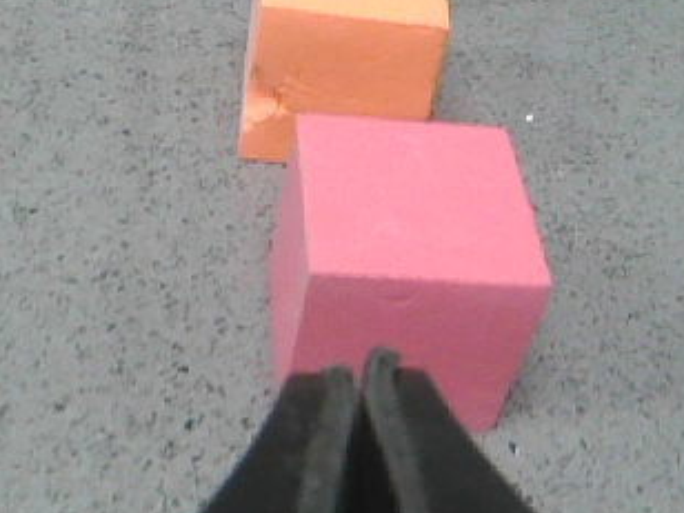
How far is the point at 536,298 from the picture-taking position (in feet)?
0.854

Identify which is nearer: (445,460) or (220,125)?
(445,460)

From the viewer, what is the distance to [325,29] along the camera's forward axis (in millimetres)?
325

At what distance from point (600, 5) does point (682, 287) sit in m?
0.169

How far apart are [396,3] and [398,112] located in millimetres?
35

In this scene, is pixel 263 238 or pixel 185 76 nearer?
pixel 263 238

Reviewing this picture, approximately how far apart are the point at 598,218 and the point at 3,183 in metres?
0.195

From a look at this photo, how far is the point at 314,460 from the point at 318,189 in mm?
175

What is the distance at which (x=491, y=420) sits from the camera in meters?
0.298

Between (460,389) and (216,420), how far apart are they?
2.54 inches

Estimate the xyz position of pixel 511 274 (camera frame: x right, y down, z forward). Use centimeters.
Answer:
(4.0, 0.4, 25.8)

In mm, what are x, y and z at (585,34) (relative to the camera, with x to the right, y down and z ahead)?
(102, -93, 452)

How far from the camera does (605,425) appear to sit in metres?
0.309

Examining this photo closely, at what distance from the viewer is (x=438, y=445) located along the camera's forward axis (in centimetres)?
10.0

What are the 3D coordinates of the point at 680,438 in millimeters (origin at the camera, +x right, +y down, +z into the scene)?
(95, 51, 310)

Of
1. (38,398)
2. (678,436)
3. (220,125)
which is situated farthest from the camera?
(220,125)

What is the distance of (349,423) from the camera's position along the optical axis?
0.107 meters

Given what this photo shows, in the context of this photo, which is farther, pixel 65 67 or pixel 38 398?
pixel 65 67

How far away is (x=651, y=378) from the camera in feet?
1.061

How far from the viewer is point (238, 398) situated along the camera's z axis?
0.968 feet

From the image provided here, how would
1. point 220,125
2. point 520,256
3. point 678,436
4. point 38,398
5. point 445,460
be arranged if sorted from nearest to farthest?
point 445,460
point 520,256
point 38,398
point 678,436
point 220,125

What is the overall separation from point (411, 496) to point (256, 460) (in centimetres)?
1.6

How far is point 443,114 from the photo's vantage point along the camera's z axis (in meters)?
0.399
